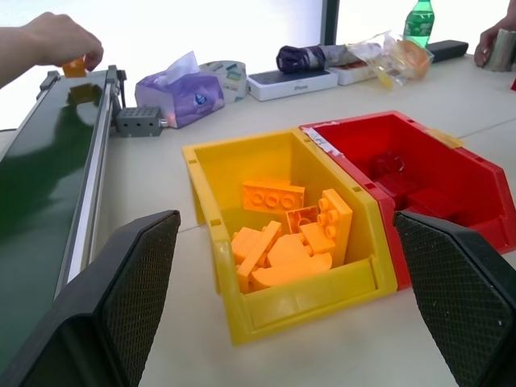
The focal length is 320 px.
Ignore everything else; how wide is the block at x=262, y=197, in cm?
roughly 3.1cm
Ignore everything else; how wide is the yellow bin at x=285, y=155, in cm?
roughly 11.2cm
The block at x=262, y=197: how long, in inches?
roughly 2.4in
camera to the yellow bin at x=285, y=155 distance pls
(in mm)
roughly 322mm
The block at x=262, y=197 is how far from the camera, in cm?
roughly 31.6cm
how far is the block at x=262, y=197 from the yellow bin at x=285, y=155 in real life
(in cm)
roughly 4.9cm
